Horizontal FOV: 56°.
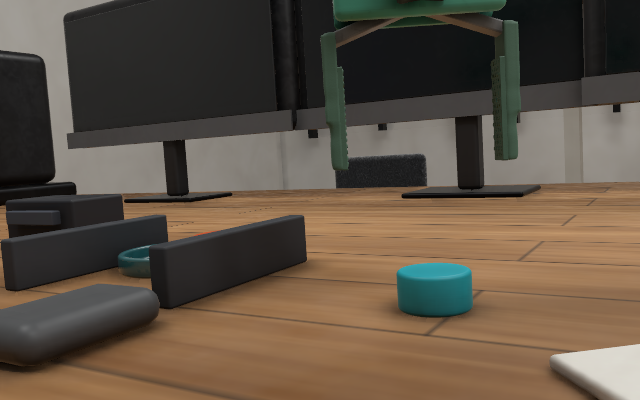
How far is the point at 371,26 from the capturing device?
404 mm

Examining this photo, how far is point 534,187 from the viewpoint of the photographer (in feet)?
4.181

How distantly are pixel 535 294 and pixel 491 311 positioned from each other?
5.7 cm

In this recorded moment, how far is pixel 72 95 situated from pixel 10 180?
399mm

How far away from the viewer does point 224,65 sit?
155.4 cm

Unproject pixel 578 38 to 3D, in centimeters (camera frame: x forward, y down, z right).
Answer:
(114.5, -30.8, 49.4)

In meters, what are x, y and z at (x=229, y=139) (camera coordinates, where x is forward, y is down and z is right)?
(4.560, -0.460, -0.688)

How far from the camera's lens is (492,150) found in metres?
4.214

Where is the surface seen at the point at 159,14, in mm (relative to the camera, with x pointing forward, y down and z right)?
(1653, -511, -442)

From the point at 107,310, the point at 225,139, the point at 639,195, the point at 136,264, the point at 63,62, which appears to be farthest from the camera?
the point at 225,139

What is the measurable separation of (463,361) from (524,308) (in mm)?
112

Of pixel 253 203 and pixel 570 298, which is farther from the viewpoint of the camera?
pixel 253 203

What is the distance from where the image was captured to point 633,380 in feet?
0.855

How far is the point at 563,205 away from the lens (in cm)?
100.2

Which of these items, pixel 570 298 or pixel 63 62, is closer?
pixel 570 298

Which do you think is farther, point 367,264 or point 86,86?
point 86,86

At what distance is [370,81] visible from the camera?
1378 millimetres

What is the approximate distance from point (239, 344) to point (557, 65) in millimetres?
1013

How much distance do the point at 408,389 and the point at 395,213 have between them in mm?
759

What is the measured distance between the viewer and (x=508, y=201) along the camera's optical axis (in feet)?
3.676

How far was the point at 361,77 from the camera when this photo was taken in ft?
4.558

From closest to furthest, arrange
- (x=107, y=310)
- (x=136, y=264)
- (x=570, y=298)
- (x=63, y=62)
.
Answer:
(x=107, y=310) < (x=570, y=298) < (x=136, y=264) < (x=63, y=62)

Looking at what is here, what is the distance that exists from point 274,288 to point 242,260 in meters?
0.043
